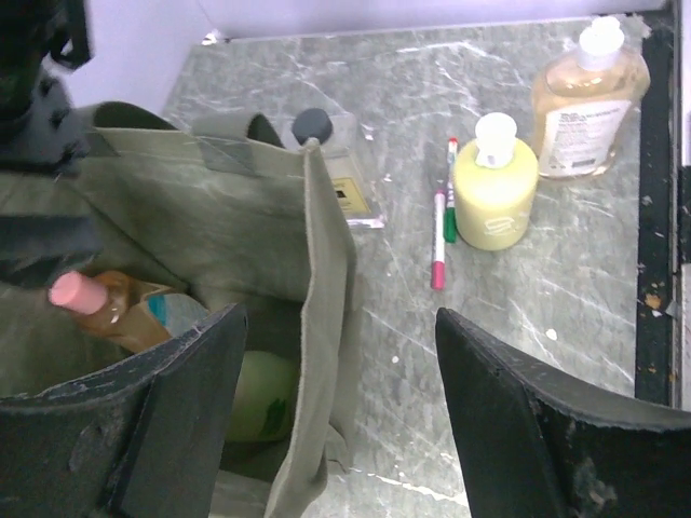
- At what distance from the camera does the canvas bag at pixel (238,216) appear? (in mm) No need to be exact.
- 357 millimetres.
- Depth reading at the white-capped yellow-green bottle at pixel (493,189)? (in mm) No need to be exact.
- 368 millimetres.
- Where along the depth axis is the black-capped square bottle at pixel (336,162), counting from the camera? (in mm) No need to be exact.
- 396 millimetres.
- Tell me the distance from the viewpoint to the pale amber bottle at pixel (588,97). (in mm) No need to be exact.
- 354 millimetres.
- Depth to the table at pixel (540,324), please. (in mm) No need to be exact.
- 426 millimetres.
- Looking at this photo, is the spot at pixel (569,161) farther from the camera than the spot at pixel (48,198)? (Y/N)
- Y.
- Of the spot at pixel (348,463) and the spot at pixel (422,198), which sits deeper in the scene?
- The spot at pixel (422,198).
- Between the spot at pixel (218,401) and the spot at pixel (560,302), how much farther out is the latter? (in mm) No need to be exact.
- 306 millimetres.
